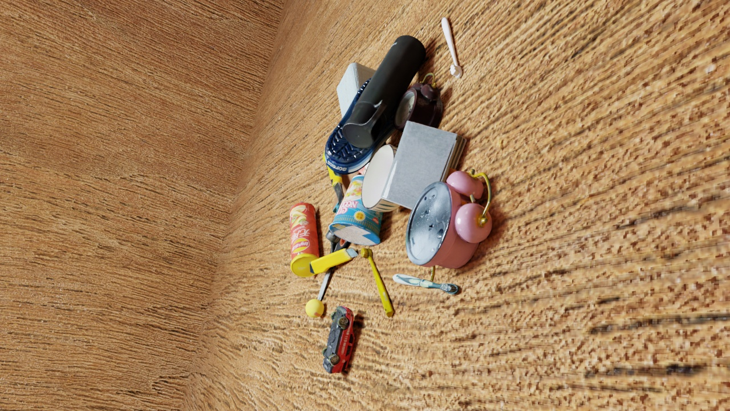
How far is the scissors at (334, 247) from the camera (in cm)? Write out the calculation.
Edge pixels: (347, 241), (318, 299)
True span across the line of sight ≈ 14.1 cm
Apparent span = √((347 - 318)² + (299 - 241)²) = 65 px
Focal length ≈ 520 px
Depth = focal length · true span / apparent span = 520 · 14.1 / 65 = 112.8 cm
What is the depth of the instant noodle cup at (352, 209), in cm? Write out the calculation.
Edge pixels: (358, 175), (358, 244)
True span across the line of sight ≈ 13.0 cm
Apparent span = 244 - 175 = 69 px
Depth = focal length · true span / apparent span = 520 · 13.0 / 69 = 98.0 cm
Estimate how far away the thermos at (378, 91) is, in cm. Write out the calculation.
Edge pixels: (417, 38), (355, 146)
True span across the line of sight ≈ 22.3 cm
Apparent span = √((417 - 355)² + (146 - 38)²) = 125 px
Depth = focal length · true span / apparent span = 520 · 22.3 / 125 = 92.8 cm
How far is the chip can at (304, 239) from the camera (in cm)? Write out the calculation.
Edge pixels: (303, 202), (305, 277)
True span across the line of sight ≈ 18.5 cm
Apparent span = √((305 - 303)² + (277 - 202)²) = 75 px
Depth = focal length · true span / apparent span = 520 · 18.5 / 75 = 128.3 cm
